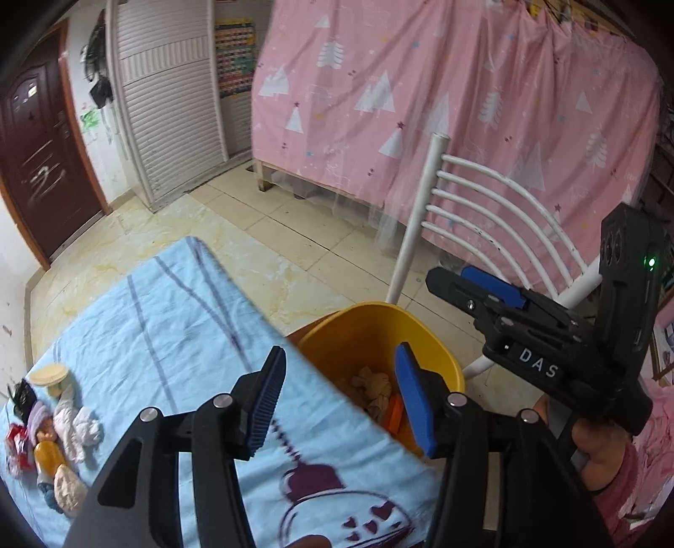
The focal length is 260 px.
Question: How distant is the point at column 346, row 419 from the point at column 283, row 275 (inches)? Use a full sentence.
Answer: Going straight from the point at column 283, row 275 to the point at column 346, row 419 covers 43.6 in.

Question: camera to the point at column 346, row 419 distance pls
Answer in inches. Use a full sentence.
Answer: The point at column 346, row 419 appears at a camera distance of 7.4 in.

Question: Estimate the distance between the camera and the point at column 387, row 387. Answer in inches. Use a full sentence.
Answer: In this image, the depth of the point at column 387, row 387 is roughly 19.4 in.

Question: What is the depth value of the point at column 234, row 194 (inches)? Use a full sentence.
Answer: The estimated depth of the point at column 234, row 194 from the camera is 66.0 in.

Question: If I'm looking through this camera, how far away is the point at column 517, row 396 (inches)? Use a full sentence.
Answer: The distance between the lens and the point at column 517, row 396 is 36.0 in.

